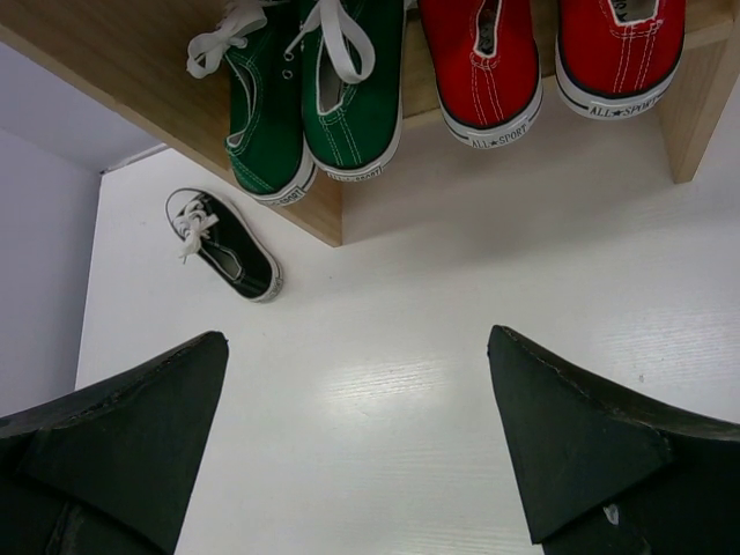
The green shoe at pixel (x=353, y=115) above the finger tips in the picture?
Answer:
yes
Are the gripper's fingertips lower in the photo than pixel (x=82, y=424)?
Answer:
no
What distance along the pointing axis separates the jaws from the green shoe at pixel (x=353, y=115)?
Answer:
16.9 centimetres
